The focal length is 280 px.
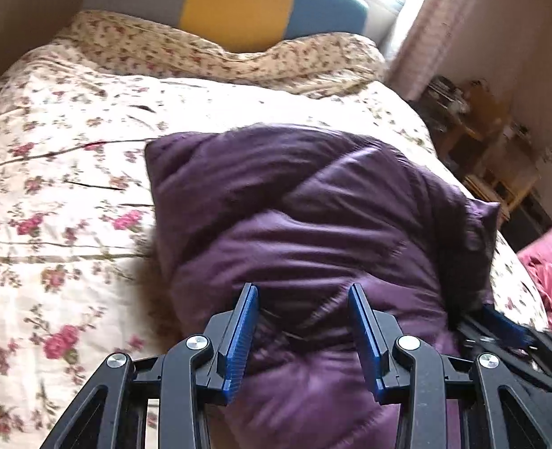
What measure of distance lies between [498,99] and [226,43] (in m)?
2.348

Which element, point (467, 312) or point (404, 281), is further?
point (467, 312)

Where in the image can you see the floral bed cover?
(35, 175)

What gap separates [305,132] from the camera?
14.9 cm

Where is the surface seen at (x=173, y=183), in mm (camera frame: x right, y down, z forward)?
(-60, -23, 152)

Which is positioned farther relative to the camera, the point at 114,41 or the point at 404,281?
the point at 114,41

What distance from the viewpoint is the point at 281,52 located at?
0.834 meters

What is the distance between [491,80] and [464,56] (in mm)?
465

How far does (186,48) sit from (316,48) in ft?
1.589

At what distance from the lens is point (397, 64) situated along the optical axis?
1.175 meters

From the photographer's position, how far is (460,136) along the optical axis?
1.294 metres

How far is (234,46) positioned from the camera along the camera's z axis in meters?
0.784

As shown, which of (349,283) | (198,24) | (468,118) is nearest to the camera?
(349,283)

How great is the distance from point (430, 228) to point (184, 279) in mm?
155

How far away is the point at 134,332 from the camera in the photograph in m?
0.160

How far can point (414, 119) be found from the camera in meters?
0.834

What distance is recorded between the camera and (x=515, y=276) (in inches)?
14.30

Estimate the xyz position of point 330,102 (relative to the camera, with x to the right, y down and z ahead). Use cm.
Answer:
(18.6, -43.5, 90.5)
